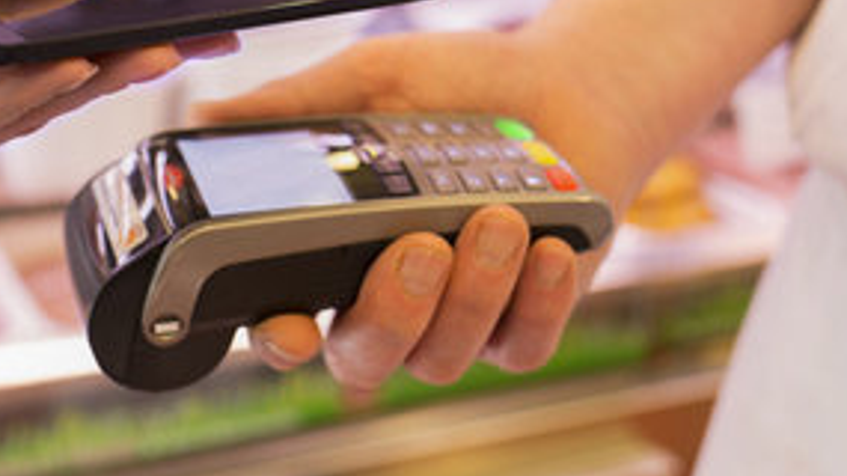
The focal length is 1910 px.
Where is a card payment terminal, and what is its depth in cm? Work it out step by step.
Position in the image: (286, 221)
Edge pixels: (78, 281), (554, 156)
Size in the image = sqrt((554 - 78)**2 + (281 - 156)**2) = 492 px
True size ~ 14.0 cm
Depth = focal length * true size / size in the image = 1910 * 14.0 / 492 = 54.3 cm
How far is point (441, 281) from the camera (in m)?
0.540
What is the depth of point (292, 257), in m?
0.535
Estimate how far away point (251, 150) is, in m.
0.557
